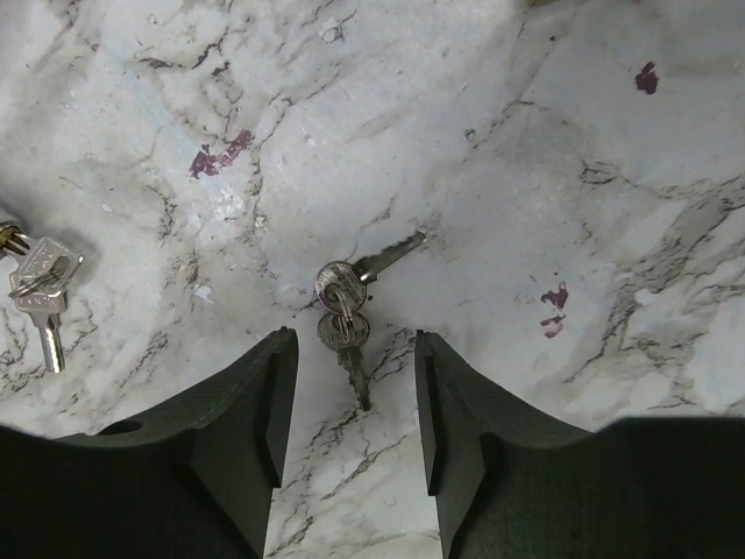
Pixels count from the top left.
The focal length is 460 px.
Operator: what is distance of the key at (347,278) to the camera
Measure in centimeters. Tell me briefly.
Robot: 17 centimetres, roughly.
